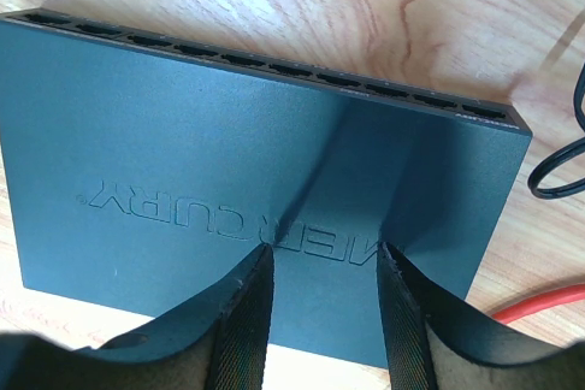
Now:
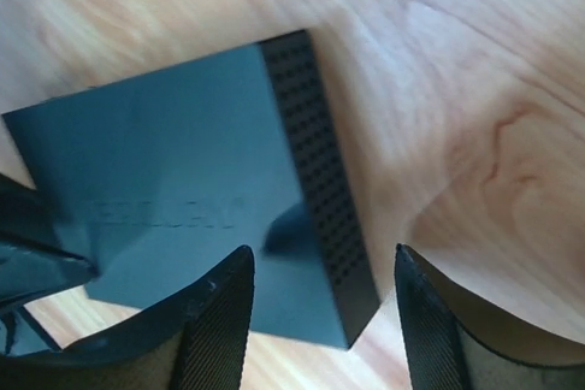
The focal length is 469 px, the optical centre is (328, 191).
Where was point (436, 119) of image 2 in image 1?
[347, 17]
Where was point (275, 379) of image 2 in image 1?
hidden
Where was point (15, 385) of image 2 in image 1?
on the gripper
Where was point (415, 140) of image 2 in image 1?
[332, 43]
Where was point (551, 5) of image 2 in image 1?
out of view
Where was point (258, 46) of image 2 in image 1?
moved
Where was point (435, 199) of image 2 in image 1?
hidden
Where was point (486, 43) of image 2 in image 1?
out of view
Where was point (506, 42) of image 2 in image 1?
out of view
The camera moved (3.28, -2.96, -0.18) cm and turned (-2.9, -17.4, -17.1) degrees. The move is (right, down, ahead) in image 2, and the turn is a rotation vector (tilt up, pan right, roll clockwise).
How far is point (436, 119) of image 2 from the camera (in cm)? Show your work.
In image 1: (347, 17)
Lens distortion: small
Corrected for the turn = (347, 17) rotated by (2.9, 17.4, 17.1) degrees = (557, 12)
Parallax in x = 557 − 436 = 121 px
Pixels from centre = 557 − 328 = 229 px
Depth = (focal length × move right − pixels from centre × move ahead) ÷ parallax = (469 × 3.28 − 229 × (-0.18)) ÷ 121 = (1538.32 − (-41.22)) ÷ 121 = 1579.54 ÷ 121 = 13.1 cm
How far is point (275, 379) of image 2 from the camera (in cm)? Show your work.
In image 1: hidden, so can't triangulate
Depth by eye ≈ 22.6 cm
